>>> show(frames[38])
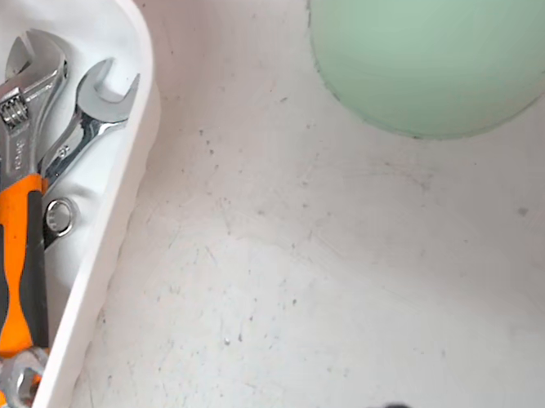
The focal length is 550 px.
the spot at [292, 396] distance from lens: 26 cm
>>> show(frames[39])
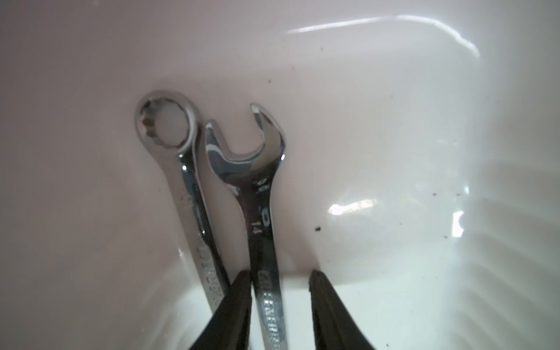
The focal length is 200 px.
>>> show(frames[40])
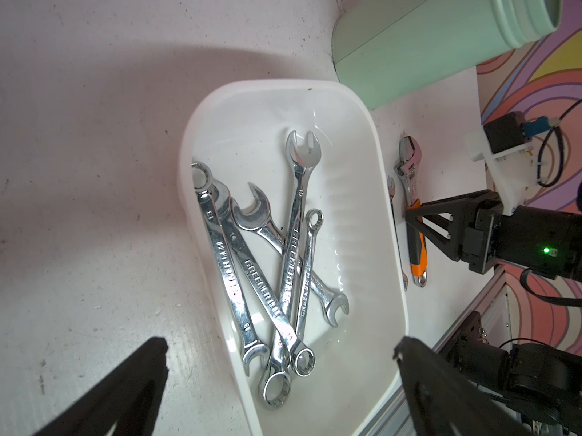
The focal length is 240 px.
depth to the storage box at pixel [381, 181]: 22 cm
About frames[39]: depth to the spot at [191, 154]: 8 cm
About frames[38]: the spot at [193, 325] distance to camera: 27 cm
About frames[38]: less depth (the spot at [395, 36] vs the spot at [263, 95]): the spot at [395, 36]
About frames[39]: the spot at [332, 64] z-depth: 7 cm
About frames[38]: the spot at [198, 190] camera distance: 28 cm
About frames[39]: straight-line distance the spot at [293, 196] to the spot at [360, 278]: 6 cm
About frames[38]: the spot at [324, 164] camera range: 28 cm
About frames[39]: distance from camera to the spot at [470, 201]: 8 cm
